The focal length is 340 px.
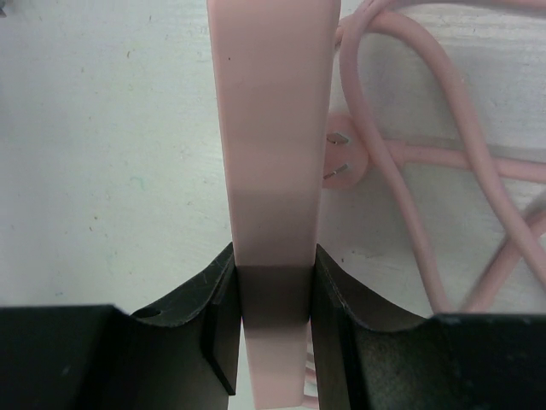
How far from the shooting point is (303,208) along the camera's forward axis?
9.6cm

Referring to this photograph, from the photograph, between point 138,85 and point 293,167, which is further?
point 138,85

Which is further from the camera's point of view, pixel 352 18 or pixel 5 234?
pixel 5 234

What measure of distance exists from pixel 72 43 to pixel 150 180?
3.93 inches

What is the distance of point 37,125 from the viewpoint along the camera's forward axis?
0.259m

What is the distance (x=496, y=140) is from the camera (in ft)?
0.448

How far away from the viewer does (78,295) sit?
32.5cm

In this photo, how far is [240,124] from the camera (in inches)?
3.19

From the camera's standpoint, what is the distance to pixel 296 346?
0.137 metres

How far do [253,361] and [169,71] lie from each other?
0.529 feet

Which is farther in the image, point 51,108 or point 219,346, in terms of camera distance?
point 51,108

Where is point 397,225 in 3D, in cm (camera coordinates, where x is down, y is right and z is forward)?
(0.8, 5.9, 16.7)

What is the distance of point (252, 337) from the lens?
0.134m

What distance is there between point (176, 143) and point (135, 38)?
6.3 cm

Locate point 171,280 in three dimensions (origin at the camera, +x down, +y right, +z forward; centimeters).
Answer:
(5.4, -8.3, 25.6)

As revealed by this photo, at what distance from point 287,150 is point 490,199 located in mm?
109

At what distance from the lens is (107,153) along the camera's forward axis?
237 millimetres
